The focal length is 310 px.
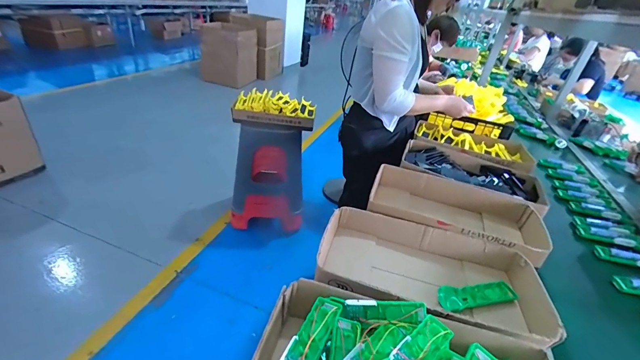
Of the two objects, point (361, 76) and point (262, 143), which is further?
point (262, 143)

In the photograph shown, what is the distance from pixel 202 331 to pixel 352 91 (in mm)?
1207

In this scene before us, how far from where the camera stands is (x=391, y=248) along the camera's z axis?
0.736 metres

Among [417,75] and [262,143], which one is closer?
[417,75]

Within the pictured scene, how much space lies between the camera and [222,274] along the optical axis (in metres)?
1.509

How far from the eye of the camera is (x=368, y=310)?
496mm

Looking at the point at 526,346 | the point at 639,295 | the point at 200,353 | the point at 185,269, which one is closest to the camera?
the point at 526,346

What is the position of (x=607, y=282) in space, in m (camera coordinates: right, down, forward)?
(0.701, 0.251, 0.758)

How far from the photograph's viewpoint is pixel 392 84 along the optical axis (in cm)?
106.2

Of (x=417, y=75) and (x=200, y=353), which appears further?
(x=200, y=353)

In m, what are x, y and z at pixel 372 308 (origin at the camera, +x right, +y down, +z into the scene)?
(0.084, 0.206, 0.498)

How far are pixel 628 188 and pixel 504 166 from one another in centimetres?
73.0

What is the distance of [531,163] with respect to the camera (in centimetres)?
109.0

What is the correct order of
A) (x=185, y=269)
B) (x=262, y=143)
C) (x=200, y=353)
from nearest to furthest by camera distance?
1. (x=200, y=353)
2. (x=185, y=269)
3. (x=262, y=143)

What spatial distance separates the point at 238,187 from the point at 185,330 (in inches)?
31.62

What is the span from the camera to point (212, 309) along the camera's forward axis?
1.397m

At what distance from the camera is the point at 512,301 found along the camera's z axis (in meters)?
0.626

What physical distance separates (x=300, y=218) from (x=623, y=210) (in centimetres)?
138.1

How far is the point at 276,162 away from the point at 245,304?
746 mm

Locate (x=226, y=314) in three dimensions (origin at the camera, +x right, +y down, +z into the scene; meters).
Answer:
(-0.415, 0.599, 1.385)

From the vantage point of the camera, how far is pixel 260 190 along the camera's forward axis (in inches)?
73.41

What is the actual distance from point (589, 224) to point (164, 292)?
162.2cm

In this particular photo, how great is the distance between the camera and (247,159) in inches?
68.49
